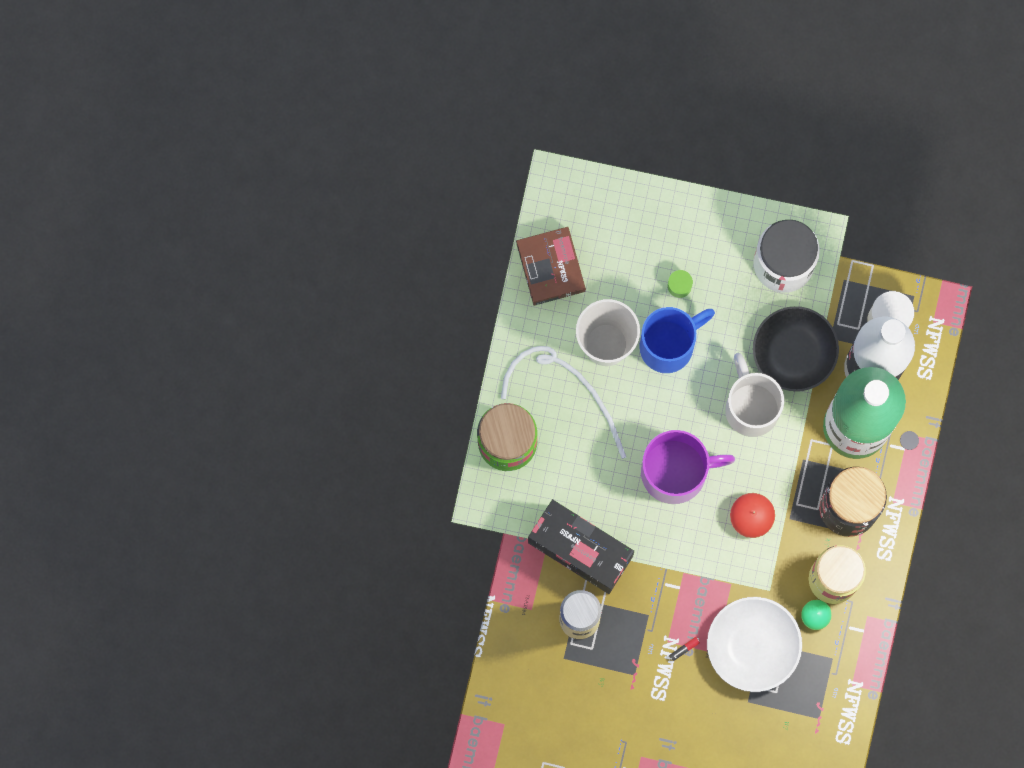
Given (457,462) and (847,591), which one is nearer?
(847,591)

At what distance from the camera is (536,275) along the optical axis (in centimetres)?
514.8

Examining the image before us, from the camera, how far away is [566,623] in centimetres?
497.6

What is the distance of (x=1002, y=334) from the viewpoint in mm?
5836

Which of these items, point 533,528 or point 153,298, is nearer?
point 533,528

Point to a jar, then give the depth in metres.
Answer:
(853, 501), 4.983 metres

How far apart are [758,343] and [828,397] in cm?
11.9

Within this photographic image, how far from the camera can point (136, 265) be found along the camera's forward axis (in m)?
5.860

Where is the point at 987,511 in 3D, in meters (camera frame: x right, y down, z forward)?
(0.713, 0.191, 5.797)

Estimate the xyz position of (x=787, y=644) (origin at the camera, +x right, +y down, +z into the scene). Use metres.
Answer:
(0.363, 0.343, 5.091)

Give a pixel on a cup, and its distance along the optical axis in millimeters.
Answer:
[607, 331], 5161 millimeters

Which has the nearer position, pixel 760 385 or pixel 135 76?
pixel 760 385

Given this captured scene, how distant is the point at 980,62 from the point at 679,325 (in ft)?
3.213

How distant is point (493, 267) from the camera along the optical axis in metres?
5.856

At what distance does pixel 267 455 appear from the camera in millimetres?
5816

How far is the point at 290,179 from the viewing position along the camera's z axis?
587.8cm

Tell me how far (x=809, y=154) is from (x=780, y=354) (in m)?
0.794

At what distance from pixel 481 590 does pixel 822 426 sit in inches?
32.53

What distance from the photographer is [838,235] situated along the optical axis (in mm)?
5182
